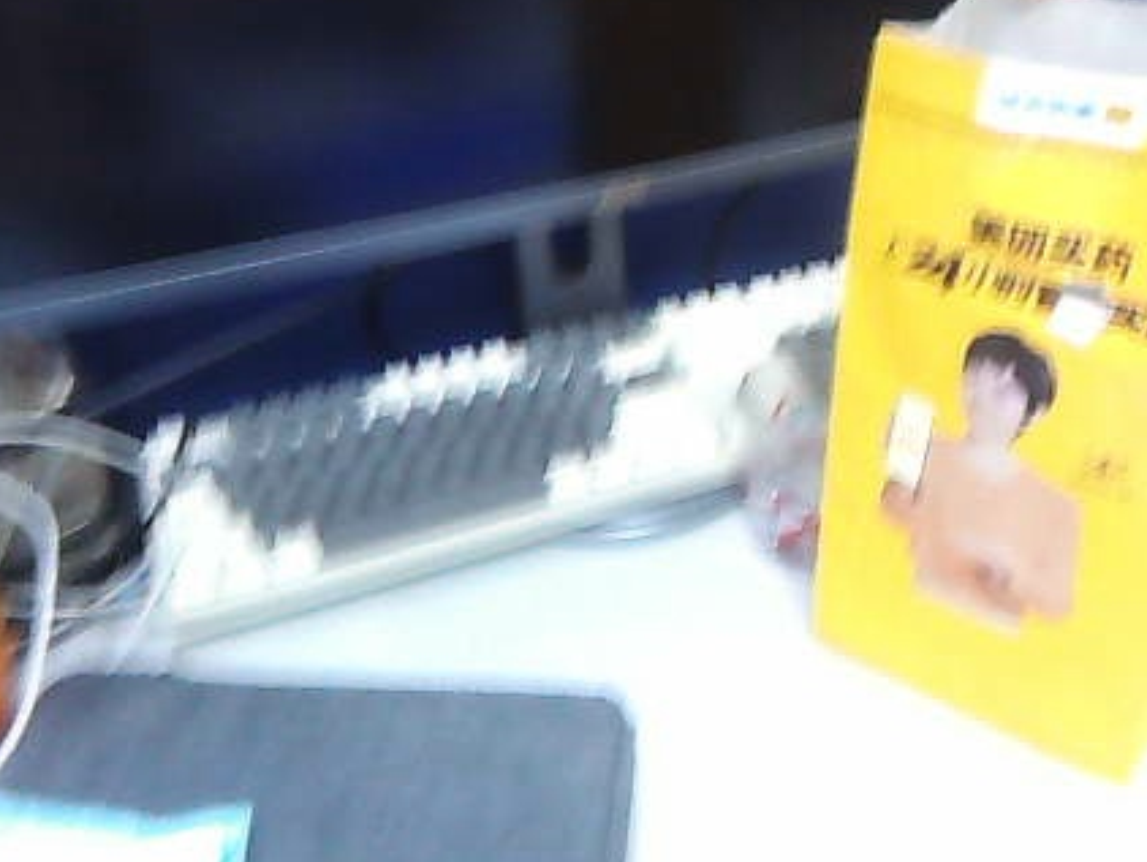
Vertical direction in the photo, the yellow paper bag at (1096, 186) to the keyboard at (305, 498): down.
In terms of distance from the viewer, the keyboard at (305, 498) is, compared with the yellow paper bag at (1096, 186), farther.
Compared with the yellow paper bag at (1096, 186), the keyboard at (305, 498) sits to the left in the photo.
